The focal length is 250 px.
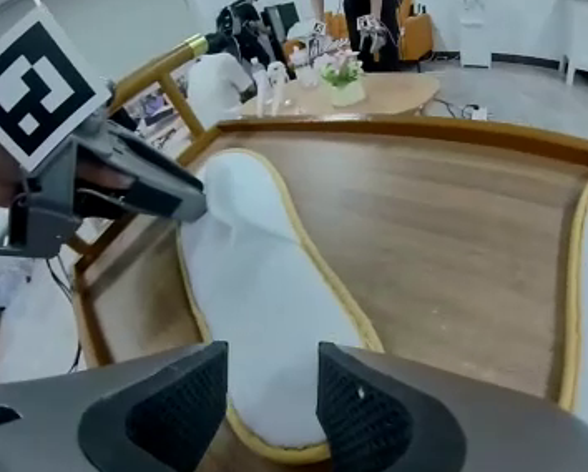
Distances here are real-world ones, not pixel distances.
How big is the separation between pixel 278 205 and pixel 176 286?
0.10 meters

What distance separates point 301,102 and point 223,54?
1.00m

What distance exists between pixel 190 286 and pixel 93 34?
370.5cm

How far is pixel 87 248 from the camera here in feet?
0.84

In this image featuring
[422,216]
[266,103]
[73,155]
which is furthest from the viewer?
[266,103]

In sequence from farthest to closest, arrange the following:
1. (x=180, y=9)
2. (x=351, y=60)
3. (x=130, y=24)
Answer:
(x=180, y=9) → (x=130, y=24) → (x=351, y=60)

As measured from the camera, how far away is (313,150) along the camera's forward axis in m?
0.23

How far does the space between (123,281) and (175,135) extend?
2562 mm

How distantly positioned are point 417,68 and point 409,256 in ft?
9.38

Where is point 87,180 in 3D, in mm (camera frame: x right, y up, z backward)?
(-137, 36, -134)

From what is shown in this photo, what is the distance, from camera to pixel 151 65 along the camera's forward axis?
25.9 cm

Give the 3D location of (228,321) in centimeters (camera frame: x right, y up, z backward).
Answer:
(-3.8, -5.1, -14.2)

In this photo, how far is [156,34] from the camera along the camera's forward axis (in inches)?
95.27

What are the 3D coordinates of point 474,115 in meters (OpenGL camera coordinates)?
(1.110, 0.716, -1.282)

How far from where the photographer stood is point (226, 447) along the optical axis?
0.11 meters

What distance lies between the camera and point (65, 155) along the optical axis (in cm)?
10.3

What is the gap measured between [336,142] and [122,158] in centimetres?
18.1

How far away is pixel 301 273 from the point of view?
0.484 feet

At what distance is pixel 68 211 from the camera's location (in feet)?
0.41

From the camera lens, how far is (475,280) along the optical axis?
0.11m

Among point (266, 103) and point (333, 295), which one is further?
point (266, 103)

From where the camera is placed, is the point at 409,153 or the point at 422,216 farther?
the point at 409,153

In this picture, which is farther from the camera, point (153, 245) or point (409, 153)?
point (153, 245)
